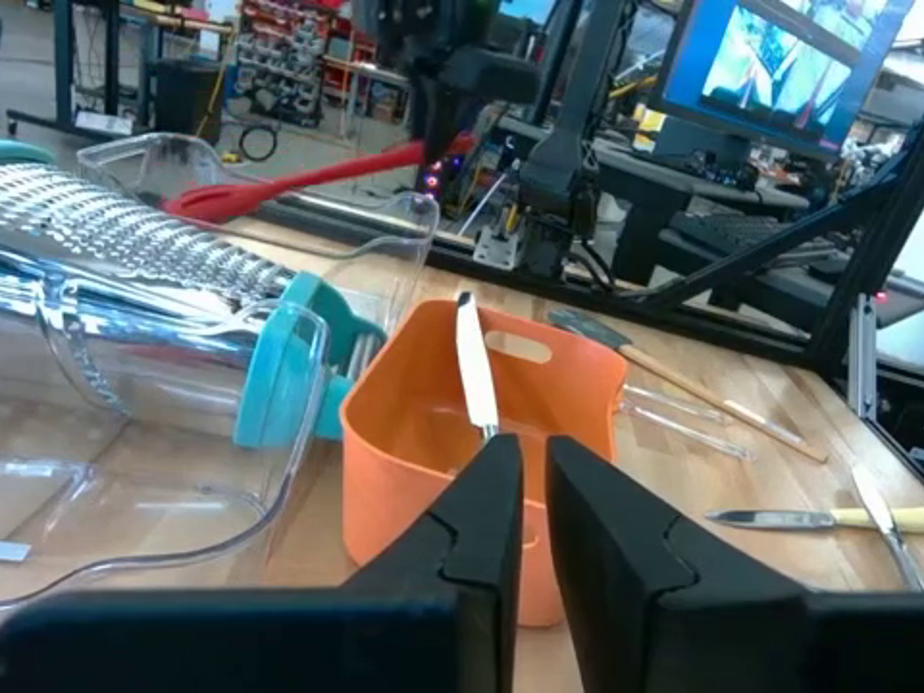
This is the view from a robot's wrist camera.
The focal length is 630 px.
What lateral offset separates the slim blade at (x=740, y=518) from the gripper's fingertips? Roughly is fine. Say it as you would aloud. Right by seventeen centimetres
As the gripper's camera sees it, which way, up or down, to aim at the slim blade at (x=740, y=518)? Down
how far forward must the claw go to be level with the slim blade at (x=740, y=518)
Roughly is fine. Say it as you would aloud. Twenty-seven centimetres
